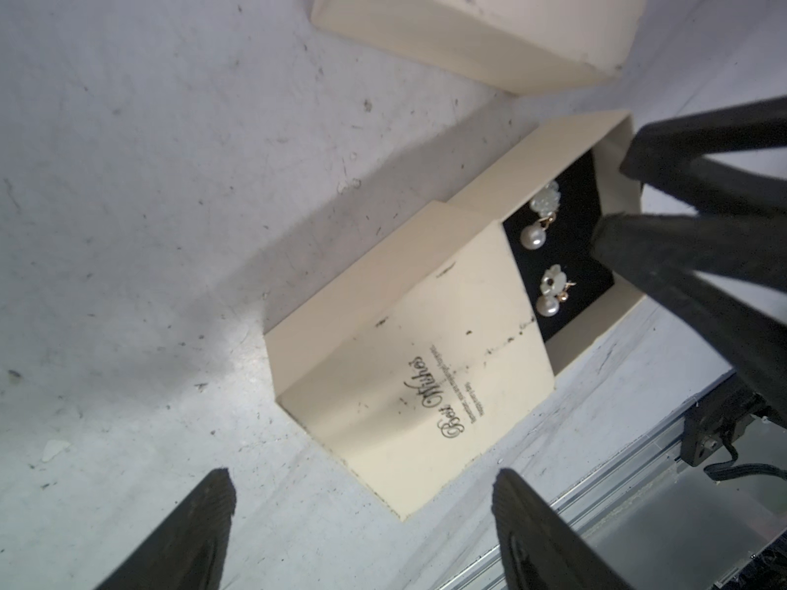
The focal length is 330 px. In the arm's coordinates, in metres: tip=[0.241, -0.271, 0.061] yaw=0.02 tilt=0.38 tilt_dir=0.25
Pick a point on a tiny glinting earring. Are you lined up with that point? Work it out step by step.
Tiny glinting earring: at (553, 285)
Going straight down, the gripper lands at: (339, 459)
Gap right in the picture ≈ 0.091 m
Gap up in the picture ≈ 0.038 m
Picture right, in the arm's axes = (cos(yaw), sin(yaw)) = (cos(0.02), sin(0.02)) = (1.000, 0.020)
Picture up, in the arm's axes = (-sin(yaw), cos(yaw)) = (-0.020, 1.000)
Move = gap right × picture right + gap up × picture up = 0.091 × (1.000, 0.020) + 0.038 × (-0.020, 1.000) = (0.090, 0.040) m
Goal = tip + move = (0.241, -0.271) + (0.090, 0.040) = (0.331, -0.231) m
Length of the move = √(0.090² + 0.040²) = 0.098 m
Lined up (within 0.02 m)? 0.098 ≥ 0.02, so no
